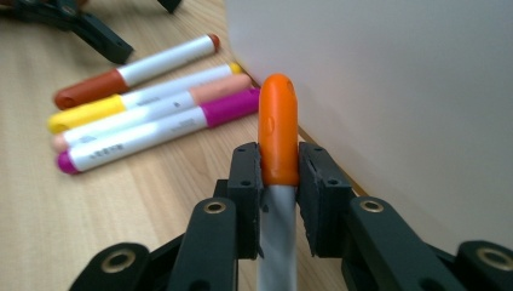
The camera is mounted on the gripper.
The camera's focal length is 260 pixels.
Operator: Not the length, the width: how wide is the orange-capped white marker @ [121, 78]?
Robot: I'd say 0.014 meters.
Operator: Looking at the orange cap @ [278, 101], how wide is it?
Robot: I'd estimate 0.015 meters.
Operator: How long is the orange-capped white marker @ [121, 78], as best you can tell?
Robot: It's 0.133 meters long.
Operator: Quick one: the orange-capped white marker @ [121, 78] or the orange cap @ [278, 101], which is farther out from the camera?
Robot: The orange-capped white marker.
